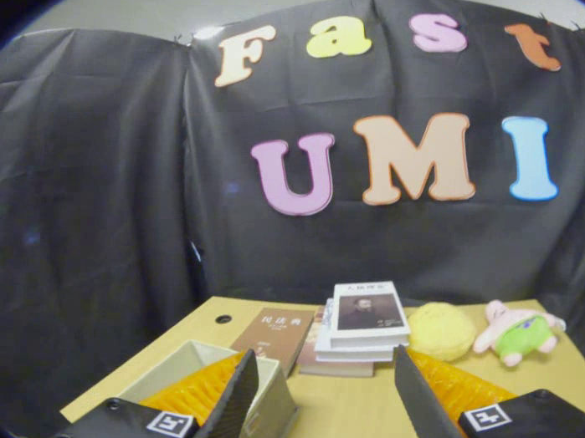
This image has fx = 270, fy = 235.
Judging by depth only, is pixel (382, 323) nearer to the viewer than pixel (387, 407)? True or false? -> false
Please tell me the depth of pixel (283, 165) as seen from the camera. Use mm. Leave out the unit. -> 988
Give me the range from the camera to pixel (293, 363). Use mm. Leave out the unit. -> 534
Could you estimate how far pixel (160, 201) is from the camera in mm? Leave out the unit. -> 986
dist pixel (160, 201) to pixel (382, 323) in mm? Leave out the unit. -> 911
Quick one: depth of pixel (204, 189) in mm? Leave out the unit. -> 1083
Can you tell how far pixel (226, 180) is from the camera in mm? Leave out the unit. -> 1061
